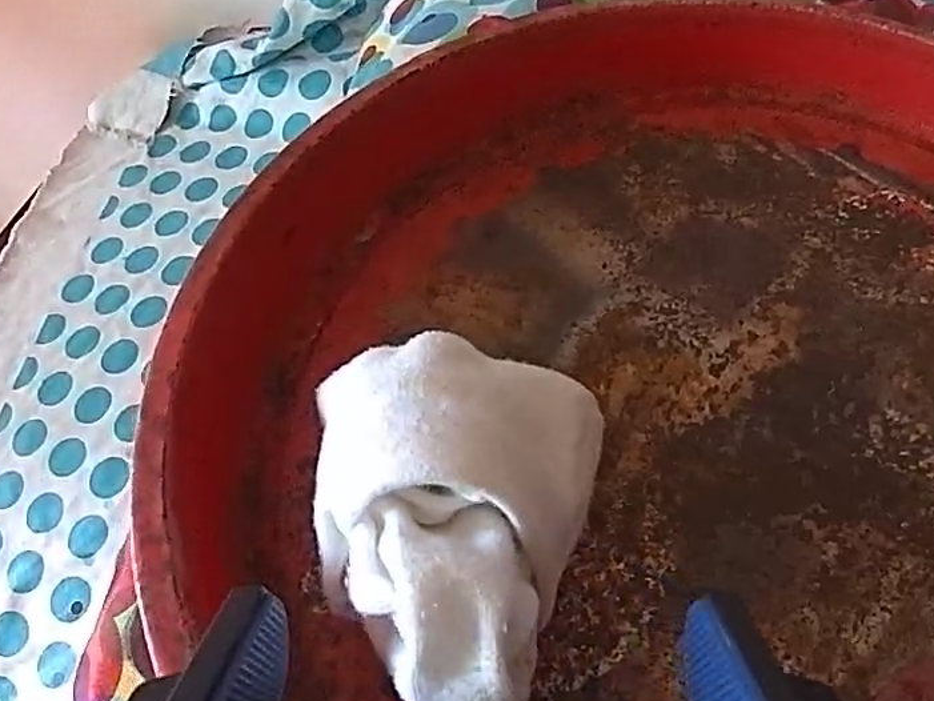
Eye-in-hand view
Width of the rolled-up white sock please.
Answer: 5.1 cm
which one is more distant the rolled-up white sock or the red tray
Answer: The red tray
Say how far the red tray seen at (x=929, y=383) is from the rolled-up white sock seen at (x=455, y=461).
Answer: 14.3 cm
